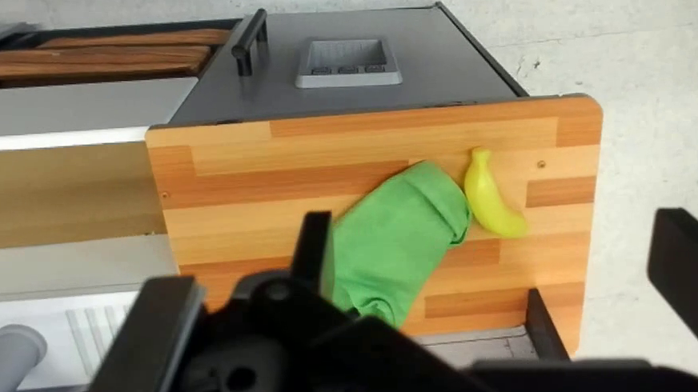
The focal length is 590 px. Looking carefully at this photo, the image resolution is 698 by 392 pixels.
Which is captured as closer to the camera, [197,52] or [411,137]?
[411,137]

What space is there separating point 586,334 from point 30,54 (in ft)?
3.894

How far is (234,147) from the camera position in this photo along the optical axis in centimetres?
51.0

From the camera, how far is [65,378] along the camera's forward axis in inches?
25.41

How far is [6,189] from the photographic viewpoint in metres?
0.631

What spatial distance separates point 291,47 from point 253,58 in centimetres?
6.4

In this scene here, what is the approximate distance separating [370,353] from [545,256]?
1.628ft

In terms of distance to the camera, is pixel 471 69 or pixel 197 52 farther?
pixel 197 52

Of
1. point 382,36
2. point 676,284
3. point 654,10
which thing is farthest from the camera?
point 654,10

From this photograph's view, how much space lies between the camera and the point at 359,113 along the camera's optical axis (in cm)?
49.6

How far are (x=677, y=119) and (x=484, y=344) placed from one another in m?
0.741

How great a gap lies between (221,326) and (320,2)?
94.2cm

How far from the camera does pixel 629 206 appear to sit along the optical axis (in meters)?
1.149

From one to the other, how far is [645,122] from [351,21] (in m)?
0.599

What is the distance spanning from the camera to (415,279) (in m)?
0.510

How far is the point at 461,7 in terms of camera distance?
97.9cm

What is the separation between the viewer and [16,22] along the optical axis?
1.019 meters

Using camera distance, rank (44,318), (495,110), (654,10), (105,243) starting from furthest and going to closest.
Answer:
(654,10) → (105,243) → (44,318) → (495,110)

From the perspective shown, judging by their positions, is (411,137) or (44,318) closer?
(411,137)

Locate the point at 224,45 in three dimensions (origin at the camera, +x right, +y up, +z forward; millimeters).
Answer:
(-169, 208, 813)

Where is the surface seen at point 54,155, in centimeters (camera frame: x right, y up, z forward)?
(-29.0, 4.1, 60.7)

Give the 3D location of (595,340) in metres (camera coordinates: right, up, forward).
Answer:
(0.560, -0.329, 1.311)

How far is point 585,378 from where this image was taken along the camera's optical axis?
3.46 inches
